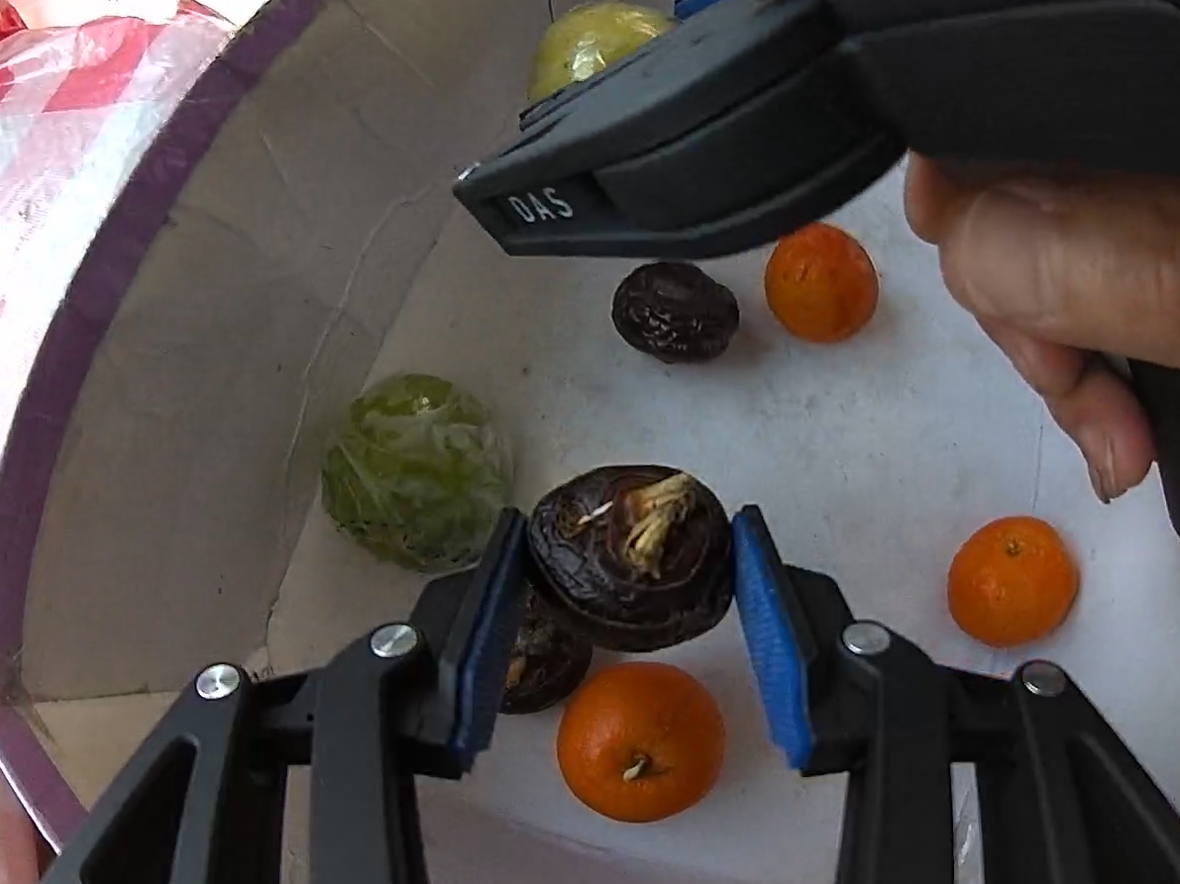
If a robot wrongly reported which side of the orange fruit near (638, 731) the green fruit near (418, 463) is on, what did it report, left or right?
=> right
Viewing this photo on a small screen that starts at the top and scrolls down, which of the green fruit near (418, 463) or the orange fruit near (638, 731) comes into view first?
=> the green fruit
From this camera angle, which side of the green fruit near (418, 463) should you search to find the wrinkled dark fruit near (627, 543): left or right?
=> right
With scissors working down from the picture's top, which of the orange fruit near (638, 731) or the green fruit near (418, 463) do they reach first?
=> the green fruit
